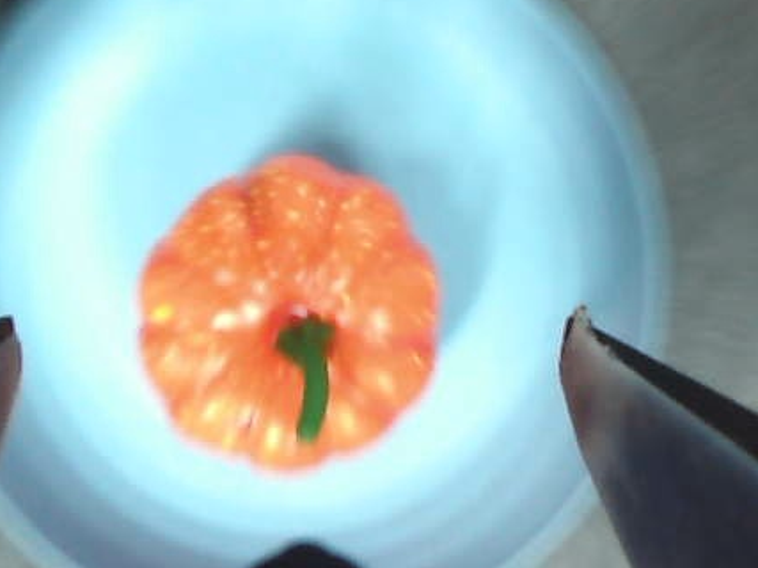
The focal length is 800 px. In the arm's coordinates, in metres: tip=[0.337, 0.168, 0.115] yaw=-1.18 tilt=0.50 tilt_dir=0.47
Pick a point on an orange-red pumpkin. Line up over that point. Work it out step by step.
Orange-red pumpkin: at (292, 313)
Spot straight below the gripper: (299, 325)
Gap right in the image ≈ -0.002 m
Gap up in the image ≈ 0.003 m
Image right, in the arm's axes = (cos(yaw), sin(yaw)) = (cos(-1.18), sin(-1.18)) = (0.381, -0.925)
Image up, in the arm's axes = (-sin(yaw), cos(yaw)) = (0.925, 0.381)
Move = gap right × image right + gap up × image up = -0.002 × (0.381, -0.925) + 0.003 × (0.925, 0.381) = (0.002, 0.003) m
Target = tip + move = (0.337, 0.168) + (0.002, 0.003) = (0.339, 0.171) m
Distance to move = √(0.002² + 0.003²) = 0.004 m
Lined up already (within 0.02 m)? 0.004 < 0.02, so yes
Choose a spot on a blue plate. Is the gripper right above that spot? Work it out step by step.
Blue plate: at (245, 47)
Spot straight below the gripper: (299, 325)
Gap right in the image ≈ -0.018 m
Gap up in the image ≈ 0.080 m
Image right, in the arm's axes = (cos(yaw), sin(yaw)) = (cos(-1.18), sin(-1.18)) = (0.381, -0.925)
Image up, in the arm's axes = (-sin(yaw), cos(yaw)) = (0.925, 0.381)
Move = gap right × image right + gap up × image up = -0.018 × (0.381, -0.925) + 0.080 × (0.925, 0.381) = (0.067, 0.047) m
Target = tip + move = (0.337, 0.168) + (0.067, 0.047) = (0.404, 0.215) m
Distance to move = √(0.067² + 0.047²) = 0.082 m
Lined up (within 0.02 m)? 0.082 ≥ 0.02, so no
